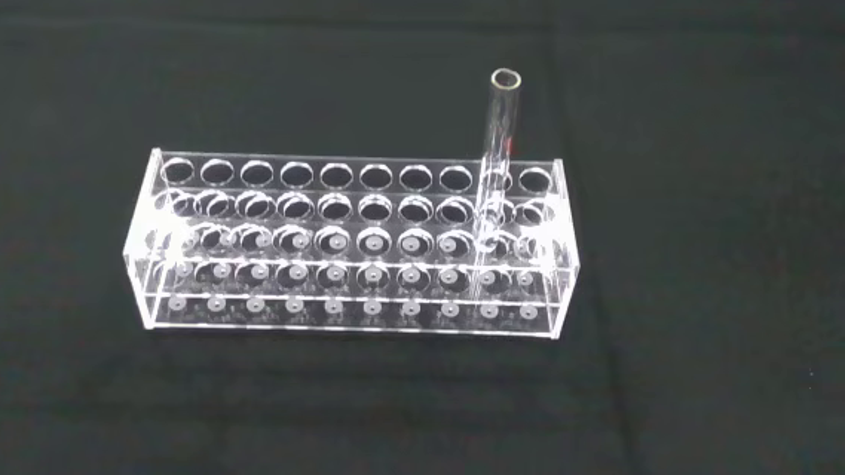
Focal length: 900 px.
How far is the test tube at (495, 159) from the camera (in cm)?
53.7
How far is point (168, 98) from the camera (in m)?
0.69
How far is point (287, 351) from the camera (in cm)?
54.0
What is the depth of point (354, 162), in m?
0.56
